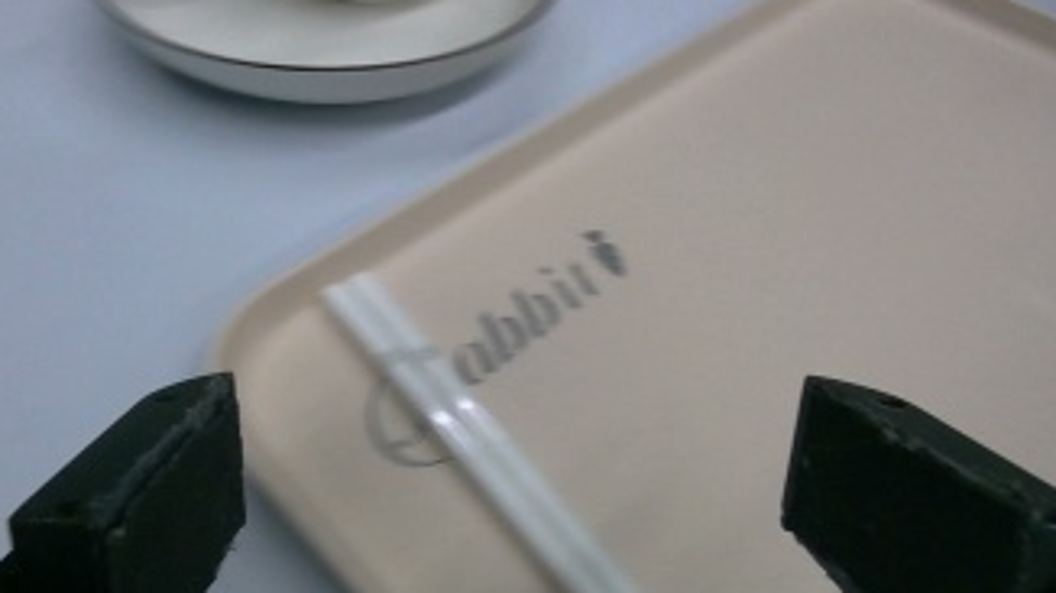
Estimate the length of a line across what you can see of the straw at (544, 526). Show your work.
True span ≈ 1.4 cm
Endpoints: (522, 545), (564, 510)
Span in pixels = √((564 − 522)² + (545 − 510)²) = 55 px
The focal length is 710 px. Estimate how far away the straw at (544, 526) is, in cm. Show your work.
Depth = focal length × true span / span in pixels = 710 × 1.4 / 55 = 18.1 cm
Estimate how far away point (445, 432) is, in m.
0.185
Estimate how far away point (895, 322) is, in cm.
21.5
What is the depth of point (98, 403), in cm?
18.7
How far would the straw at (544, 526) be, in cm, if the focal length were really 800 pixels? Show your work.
Depth = focal length × true span / span in pixels = 800 × 1.4 / 55 = 20.4 cm
